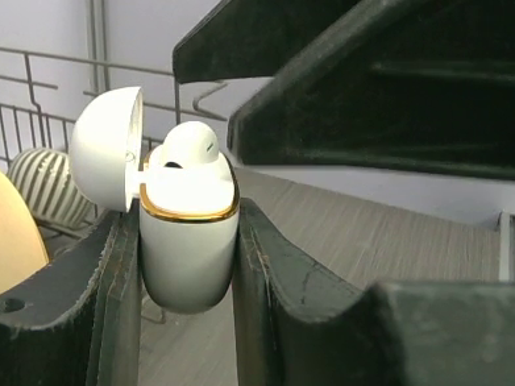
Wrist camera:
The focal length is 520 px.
Question: What distance is the charging case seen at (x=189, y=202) from the camera at, in cm? No need to be exact.
Answer: 11 centimetres

